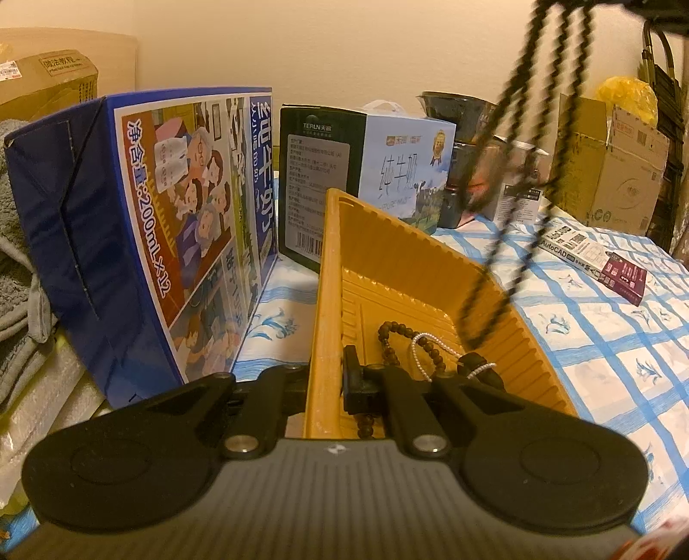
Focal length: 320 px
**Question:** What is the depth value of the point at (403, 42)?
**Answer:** approx. 0.933m

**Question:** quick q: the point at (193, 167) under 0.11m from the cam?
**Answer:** no

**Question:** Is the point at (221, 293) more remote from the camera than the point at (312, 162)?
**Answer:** no

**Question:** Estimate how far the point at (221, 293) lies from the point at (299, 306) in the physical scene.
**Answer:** approx. 0.125m

